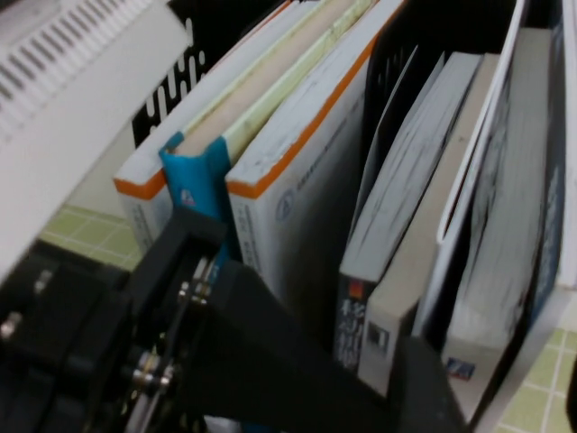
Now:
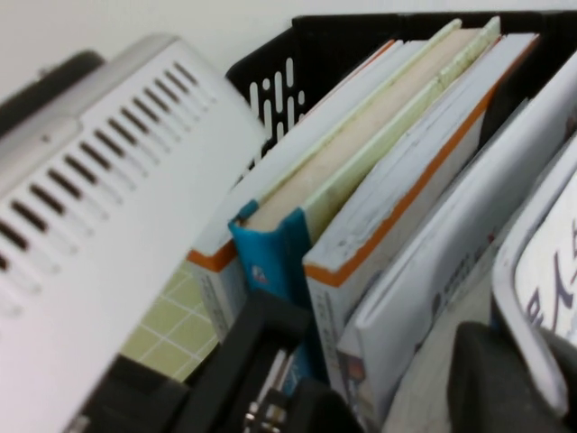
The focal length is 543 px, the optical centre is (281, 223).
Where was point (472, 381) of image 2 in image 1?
on the gripper
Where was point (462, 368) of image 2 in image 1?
on the gripper
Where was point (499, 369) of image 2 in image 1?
on the gripper
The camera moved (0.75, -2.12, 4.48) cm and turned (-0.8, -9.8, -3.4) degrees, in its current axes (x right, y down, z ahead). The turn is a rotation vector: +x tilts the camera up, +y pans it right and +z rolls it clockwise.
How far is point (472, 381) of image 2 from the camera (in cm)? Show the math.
In image 1: it moves with the camera, so can't triangulate
Depth: about 9.6 cm
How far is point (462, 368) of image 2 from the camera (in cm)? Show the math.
In image 1: it moves with the camera, so can't triangulate
Depth: about 10.5 cm
